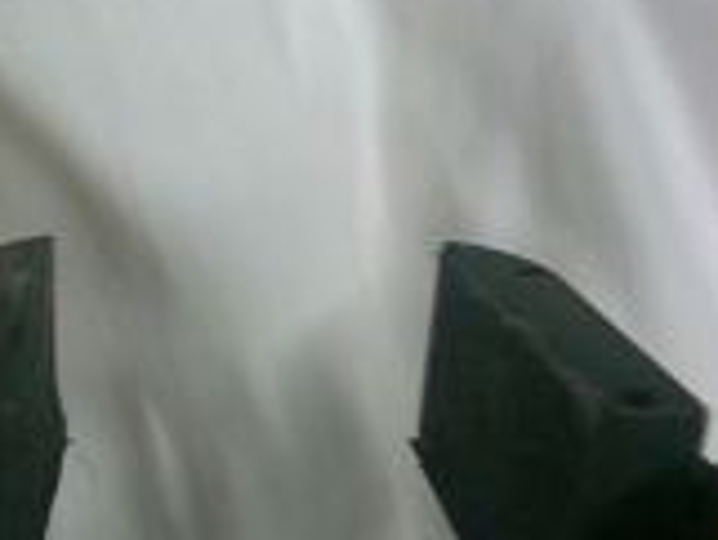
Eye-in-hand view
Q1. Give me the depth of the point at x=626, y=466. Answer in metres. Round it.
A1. 0.08 m.

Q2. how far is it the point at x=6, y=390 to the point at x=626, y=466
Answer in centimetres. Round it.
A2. 5 cm.

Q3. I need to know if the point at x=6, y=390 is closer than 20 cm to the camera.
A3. Yep.

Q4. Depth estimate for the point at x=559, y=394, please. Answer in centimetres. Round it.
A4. 8 cm.

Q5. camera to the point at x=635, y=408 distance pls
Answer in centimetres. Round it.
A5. 8 cm.

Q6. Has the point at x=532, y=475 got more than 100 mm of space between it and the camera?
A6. Nope.

